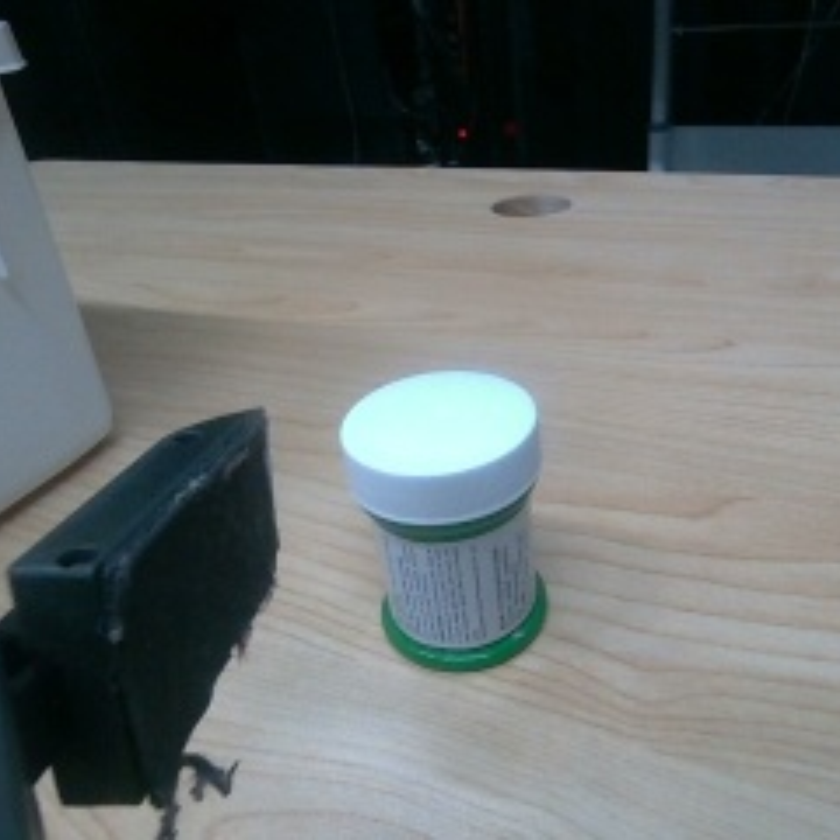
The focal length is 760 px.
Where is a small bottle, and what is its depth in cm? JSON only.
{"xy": [442, 442], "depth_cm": 14.9}
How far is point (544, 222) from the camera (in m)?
0.44
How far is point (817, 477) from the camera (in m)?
0.22
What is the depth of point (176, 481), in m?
0.07
